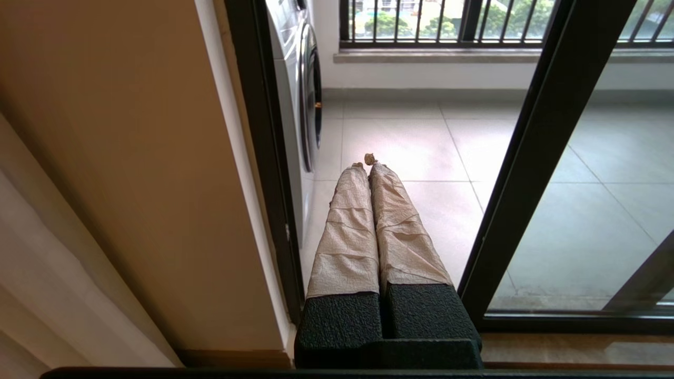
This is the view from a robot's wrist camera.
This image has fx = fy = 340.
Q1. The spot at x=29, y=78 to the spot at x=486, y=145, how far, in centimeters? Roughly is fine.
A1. Around 175 centimetres, point to point.

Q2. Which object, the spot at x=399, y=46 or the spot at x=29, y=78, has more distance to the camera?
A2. That would be the spot at x=399, y=46.

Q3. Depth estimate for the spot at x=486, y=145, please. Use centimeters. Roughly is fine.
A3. Its depth is about 176 centimetres.

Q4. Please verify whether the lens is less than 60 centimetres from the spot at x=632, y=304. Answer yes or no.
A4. no

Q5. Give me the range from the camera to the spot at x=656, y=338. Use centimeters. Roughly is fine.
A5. Its depth is about 98 centimetres.

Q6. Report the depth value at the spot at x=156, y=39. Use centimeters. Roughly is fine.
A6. The depth is 41 centimetres.

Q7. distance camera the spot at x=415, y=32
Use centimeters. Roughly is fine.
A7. It's about 210 centimetres away.

